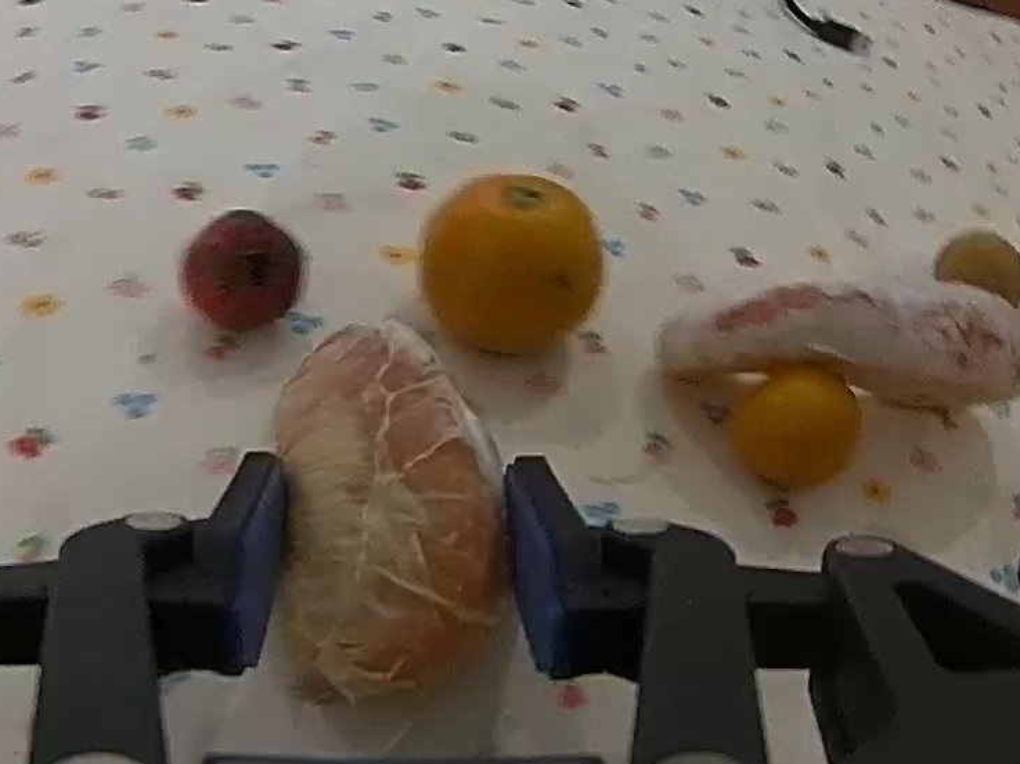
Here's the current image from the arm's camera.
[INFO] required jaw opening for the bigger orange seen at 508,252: 37 millimeters.
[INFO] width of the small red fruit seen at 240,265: 23 millimeters.
